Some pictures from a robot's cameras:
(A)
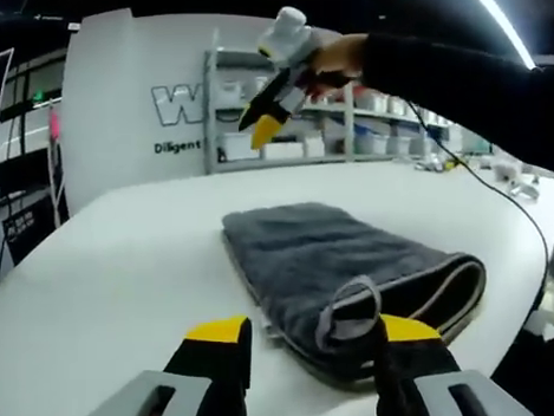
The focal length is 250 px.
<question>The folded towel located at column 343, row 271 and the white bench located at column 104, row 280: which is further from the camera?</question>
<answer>The white bench.</answer>
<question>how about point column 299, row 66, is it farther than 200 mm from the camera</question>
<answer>Yes.</answer>
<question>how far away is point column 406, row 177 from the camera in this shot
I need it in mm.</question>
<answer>863 mm.</answer>
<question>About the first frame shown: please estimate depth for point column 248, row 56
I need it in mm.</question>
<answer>2160 mm.</answer>
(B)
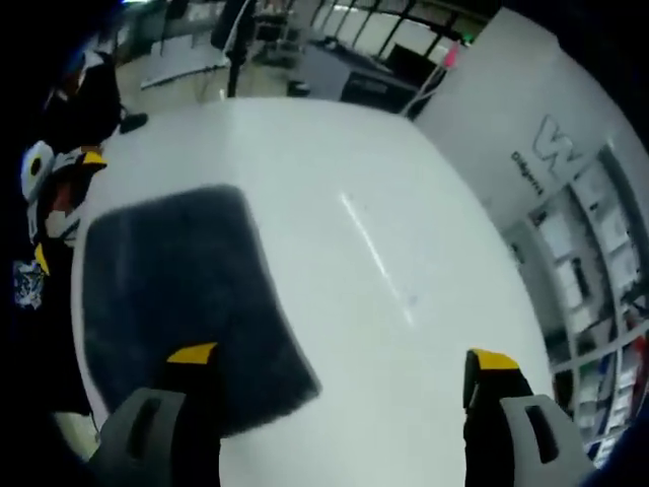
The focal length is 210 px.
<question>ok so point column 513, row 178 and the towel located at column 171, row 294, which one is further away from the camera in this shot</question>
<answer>Point column 513, row 178.</answer>
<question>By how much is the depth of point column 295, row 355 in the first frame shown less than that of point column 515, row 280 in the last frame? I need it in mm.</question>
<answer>424 mm.</answer>
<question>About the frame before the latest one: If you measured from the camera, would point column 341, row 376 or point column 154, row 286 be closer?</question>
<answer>Point column 341, row 376.</answer>
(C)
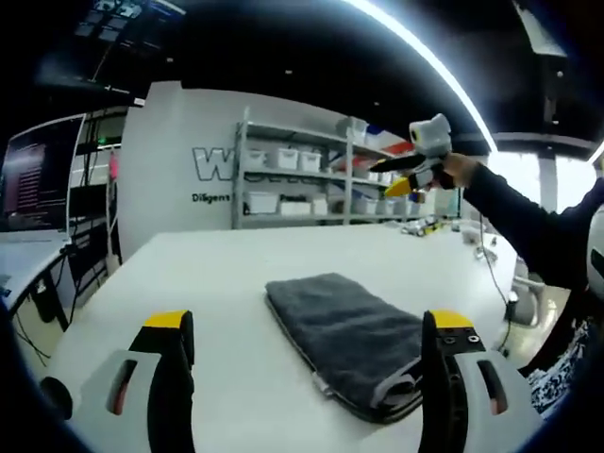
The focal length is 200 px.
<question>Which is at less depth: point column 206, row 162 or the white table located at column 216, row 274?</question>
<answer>The white table located at column 216, row 274.</answer>
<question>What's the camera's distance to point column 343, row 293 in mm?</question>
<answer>357 mm.</answer>
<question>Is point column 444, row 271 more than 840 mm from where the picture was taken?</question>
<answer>No.</answer>
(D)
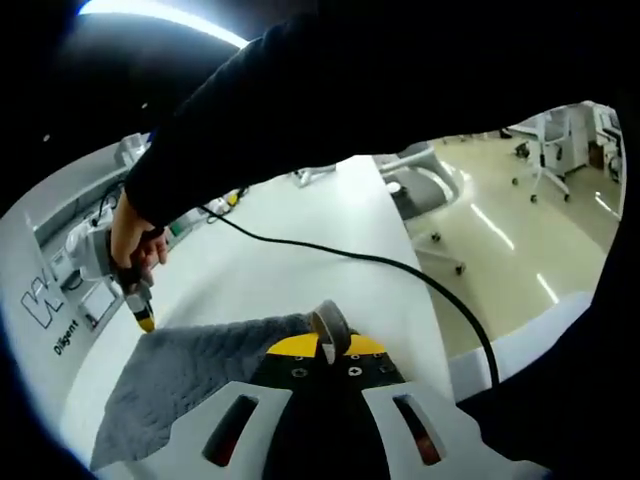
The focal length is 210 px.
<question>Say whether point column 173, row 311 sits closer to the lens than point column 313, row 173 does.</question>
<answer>Yes.</answer>
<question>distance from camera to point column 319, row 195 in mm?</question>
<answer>415 mm.</answer>
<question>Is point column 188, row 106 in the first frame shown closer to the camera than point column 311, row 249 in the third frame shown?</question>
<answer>No.</answer>
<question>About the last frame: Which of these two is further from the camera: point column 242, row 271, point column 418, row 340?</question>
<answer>Point column 242, row 271.</answer>
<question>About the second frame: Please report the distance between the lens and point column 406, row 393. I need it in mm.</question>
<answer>273 mm.</answer>
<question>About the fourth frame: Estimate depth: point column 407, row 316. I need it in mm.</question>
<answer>114 mm.</answer>
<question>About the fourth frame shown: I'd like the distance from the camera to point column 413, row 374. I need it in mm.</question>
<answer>82 mm.</answer>
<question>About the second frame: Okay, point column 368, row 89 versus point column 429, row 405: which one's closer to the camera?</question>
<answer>Point column 429, row 405.</answer>
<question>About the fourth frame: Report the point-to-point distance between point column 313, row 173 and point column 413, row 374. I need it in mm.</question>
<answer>560 mm.</answer>
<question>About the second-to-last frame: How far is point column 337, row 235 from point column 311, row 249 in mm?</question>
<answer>337 mm.</answer>
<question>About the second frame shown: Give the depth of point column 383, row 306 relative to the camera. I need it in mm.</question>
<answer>332 mm.</answer>
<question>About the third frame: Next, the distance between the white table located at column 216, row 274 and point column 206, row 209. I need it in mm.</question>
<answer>2332 mm.</answer>
